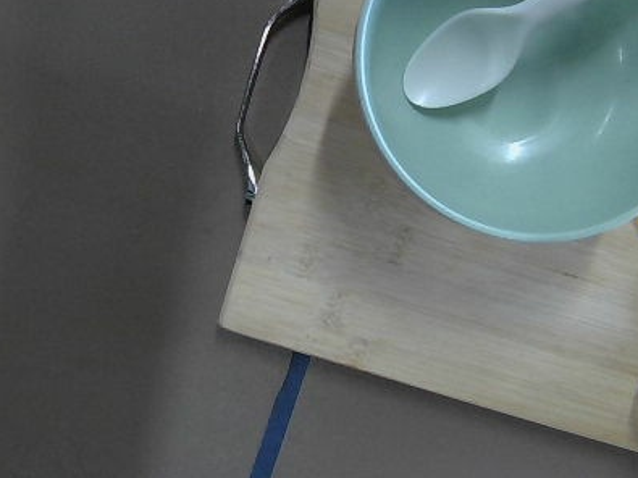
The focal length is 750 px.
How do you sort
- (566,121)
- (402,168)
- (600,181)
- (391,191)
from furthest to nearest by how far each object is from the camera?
(391,191), (566,121), (600,181), (402,168)

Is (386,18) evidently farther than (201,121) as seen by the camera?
No

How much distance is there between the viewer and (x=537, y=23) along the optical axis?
0.954ft

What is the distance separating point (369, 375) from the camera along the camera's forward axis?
0.364 m

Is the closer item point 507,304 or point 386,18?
point 386,18

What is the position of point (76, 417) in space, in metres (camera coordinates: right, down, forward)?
(-0.117, 0.086, 0.363)

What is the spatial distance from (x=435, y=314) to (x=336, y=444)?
0.266ft

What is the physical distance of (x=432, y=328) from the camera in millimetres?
356

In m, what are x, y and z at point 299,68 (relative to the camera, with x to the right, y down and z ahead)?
(-0.009, -0.080, 0.350)

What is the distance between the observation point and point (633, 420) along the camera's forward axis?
36.4 centimetres

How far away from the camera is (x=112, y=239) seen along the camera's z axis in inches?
13.98

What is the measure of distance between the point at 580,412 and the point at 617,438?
23mm

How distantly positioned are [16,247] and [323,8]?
0.598 ft

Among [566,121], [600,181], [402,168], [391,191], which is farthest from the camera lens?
[391,191]

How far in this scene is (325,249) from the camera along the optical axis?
1.146ft

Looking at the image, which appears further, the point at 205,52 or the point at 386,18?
the point at 205,52

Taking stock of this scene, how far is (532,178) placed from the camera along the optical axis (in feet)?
1.038

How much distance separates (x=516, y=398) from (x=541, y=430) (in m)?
0.024

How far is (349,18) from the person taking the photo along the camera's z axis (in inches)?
13.32

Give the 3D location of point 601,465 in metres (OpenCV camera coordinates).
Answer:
(0.140, 0.113, 0.373)

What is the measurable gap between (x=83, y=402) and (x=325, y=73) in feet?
0.640

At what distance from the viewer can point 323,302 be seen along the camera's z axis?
13.87 inches

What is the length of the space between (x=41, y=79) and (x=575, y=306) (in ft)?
0.898
